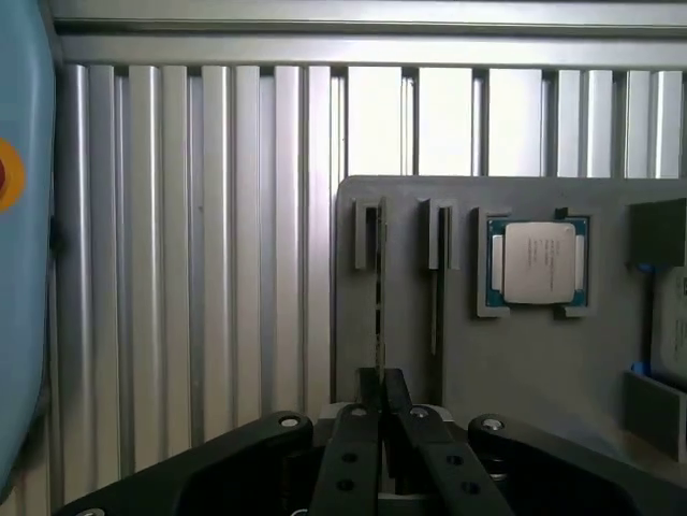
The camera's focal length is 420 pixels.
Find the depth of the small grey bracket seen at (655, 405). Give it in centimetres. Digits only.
21.1
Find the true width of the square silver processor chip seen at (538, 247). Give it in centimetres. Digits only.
3.7
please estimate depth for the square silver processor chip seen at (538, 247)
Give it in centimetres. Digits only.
21.6
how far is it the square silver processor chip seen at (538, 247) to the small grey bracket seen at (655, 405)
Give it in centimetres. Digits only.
9.8
